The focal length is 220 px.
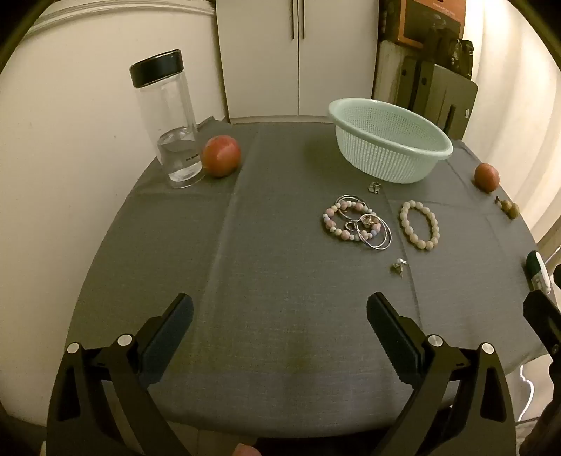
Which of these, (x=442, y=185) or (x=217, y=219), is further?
(x=442, y=185)

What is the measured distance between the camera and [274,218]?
0.795 ft

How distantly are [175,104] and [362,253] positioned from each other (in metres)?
0.28

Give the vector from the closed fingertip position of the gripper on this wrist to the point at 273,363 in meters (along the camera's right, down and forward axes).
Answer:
(-0.006, 0.066, 0.017)

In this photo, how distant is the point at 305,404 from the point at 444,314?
6.10 inches

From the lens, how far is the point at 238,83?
116.3 cm

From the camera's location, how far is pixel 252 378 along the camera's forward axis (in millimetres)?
140

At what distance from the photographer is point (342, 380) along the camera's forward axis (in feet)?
0.45

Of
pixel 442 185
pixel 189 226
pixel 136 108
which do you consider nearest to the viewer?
pixel 189 226

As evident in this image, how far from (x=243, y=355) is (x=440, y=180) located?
0.39 meters

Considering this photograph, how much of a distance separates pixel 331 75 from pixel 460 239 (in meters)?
1.34

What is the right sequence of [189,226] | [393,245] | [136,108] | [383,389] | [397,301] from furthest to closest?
[136,108] → [189,226] → [393,245] → [397,301] → [383,389]

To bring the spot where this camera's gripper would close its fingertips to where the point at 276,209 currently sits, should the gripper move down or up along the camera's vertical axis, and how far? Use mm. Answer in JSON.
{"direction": "up", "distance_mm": 65}

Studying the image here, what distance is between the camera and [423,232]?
8.75 inches

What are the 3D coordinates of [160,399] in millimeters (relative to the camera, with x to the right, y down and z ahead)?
(-102, 138, 121)

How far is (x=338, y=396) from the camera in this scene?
0.13 meters

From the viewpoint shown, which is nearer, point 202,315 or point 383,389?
point 383,389

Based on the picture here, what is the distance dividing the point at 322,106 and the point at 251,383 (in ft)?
5.01

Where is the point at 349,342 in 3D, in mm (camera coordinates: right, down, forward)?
(55, 88, 155)

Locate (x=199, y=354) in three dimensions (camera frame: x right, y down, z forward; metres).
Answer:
(-0.069, 0.099, 0.151)

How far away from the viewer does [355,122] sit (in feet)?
1.12

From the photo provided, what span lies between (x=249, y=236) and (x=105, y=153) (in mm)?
579

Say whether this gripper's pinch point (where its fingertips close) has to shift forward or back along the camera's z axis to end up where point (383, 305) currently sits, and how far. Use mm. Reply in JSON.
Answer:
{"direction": "back", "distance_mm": 41}

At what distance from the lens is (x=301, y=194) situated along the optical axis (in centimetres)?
26.7

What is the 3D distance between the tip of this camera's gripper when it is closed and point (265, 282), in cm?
6.5

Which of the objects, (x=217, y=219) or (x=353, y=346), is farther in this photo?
(x=217, y=219)

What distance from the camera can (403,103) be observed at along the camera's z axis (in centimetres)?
88.0
